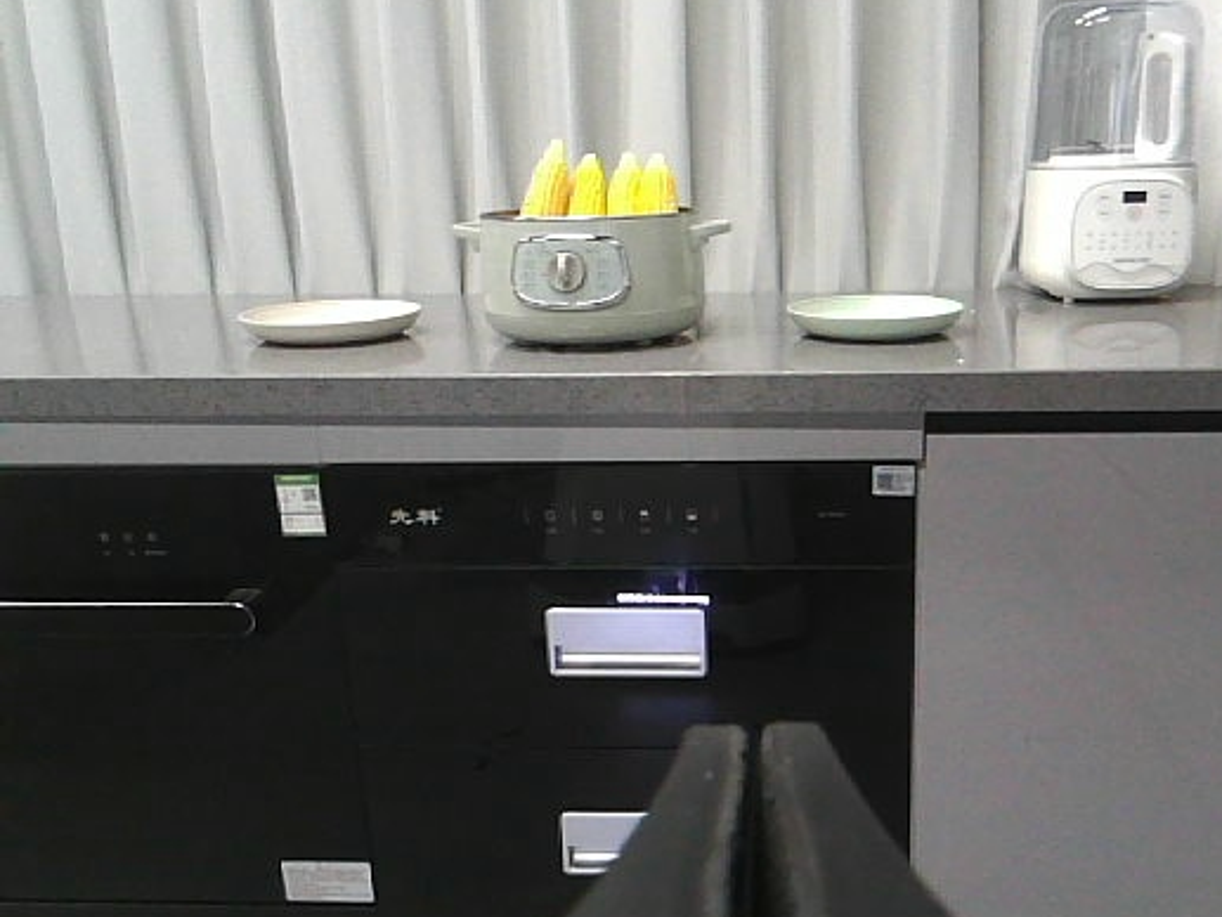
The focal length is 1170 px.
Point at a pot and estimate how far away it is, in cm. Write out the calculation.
Location: (563, 277)
Endpoints: (483, 277), (703, 277)
Size in the image = 703 − 483 = 220 px
Actual size ≈ 23.1 cm
Depth = focal length × actual size / size in the image = 1170 × 23.1 / 220 = 122.8 cm
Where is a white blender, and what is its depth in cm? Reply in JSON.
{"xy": [1112, 183], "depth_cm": 143.8}
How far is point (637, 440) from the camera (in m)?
1.140
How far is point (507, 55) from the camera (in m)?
1.634
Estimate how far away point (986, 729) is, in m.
1.220
